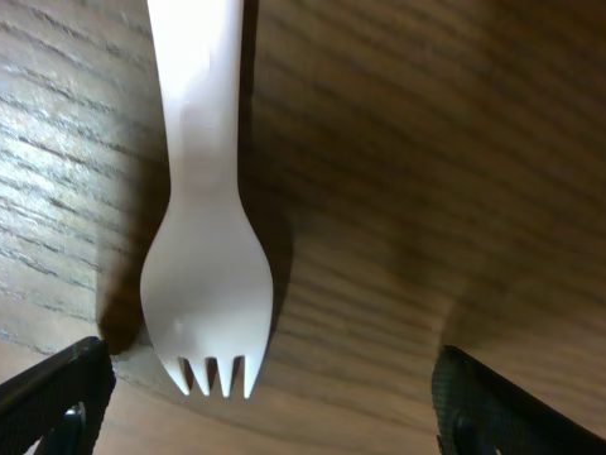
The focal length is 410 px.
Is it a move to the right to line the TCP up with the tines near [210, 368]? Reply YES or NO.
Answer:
NO.
